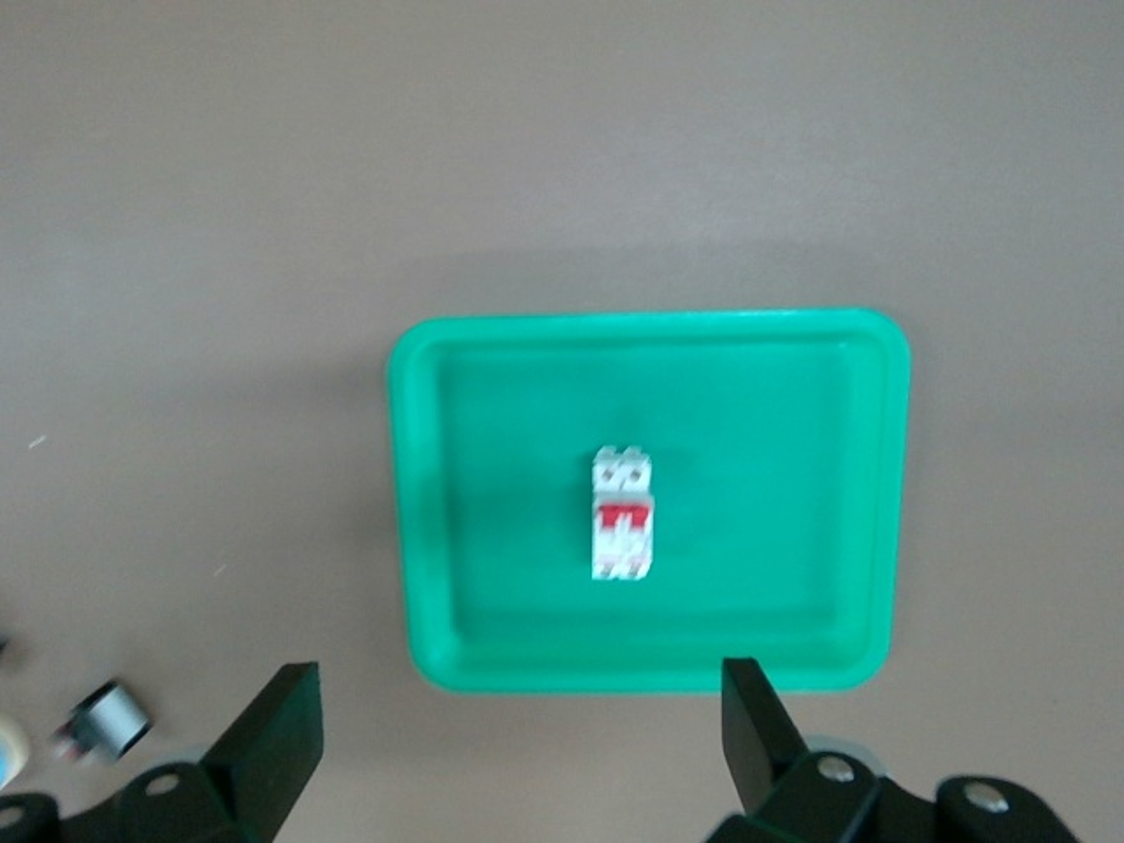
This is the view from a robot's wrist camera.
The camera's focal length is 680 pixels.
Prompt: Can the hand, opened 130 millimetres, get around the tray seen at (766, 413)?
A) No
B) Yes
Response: A) No

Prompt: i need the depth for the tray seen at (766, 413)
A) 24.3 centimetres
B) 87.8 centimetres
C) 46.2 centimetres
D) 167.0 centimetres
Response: C) 46.2 centimetres

